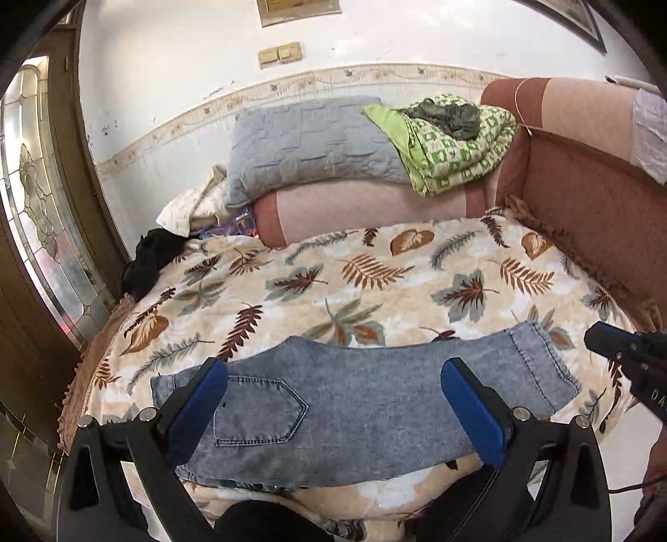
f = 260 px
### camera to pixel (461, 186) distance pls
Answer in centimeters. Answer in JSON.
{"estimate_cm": 72.8}

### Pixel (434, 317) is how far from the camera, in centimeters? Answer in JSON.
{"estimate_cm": 44.2}

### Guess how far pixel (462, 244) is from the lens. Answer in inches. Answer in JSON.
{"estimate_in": 24.6}

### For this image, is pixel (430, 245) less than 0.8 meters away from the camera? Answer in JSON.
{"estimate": true}

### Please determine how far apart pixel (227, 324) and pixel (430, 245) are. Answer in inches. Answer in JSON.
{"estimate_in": 21.4}

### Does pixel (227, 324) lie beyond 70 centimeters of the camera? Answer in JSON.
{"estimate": false}

